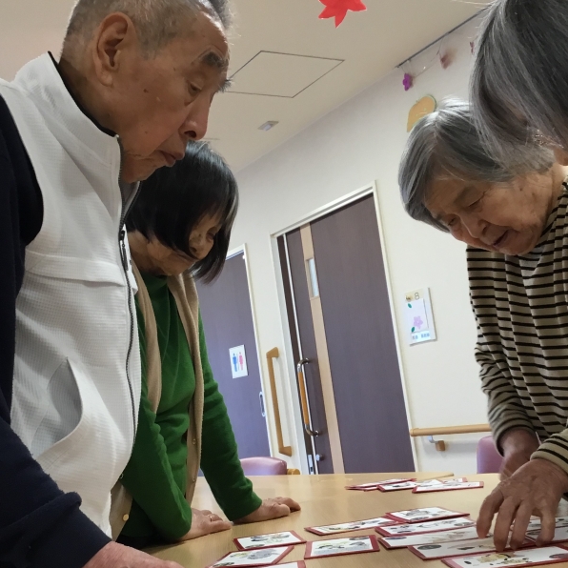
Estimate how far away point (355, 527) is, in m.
1.378
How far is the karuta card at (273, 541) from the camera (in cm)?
135.7
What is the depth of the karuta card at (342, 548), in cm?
119.1
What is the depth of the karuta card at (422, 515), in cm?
138.7
